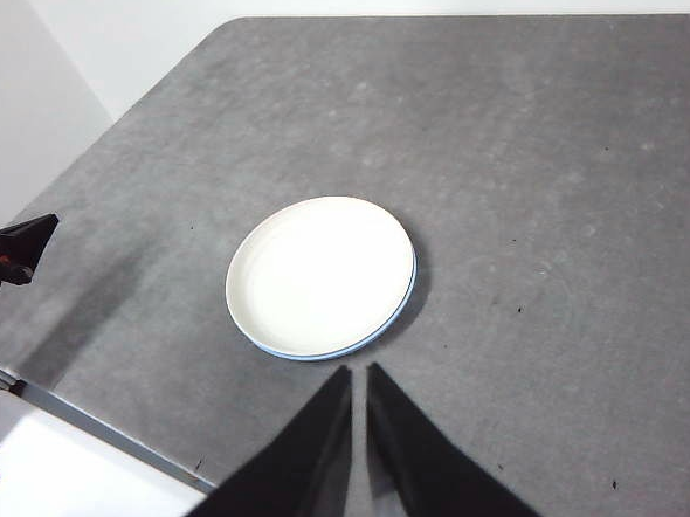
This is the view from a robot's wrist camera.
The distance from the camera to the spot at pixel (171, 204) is 74.7 cm.
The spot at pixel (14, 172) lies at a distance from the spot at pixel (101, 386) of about 109.8 cm.
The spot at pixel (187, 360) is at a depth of 56.7 cm.
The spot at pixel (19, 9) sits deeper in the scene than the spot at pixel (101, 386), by 75.7 cm.
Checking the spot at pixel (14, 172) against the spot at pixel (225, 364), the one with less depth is the spot at pixel (225, 364).
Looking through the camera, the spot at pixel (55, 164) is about 150.6 cm away.
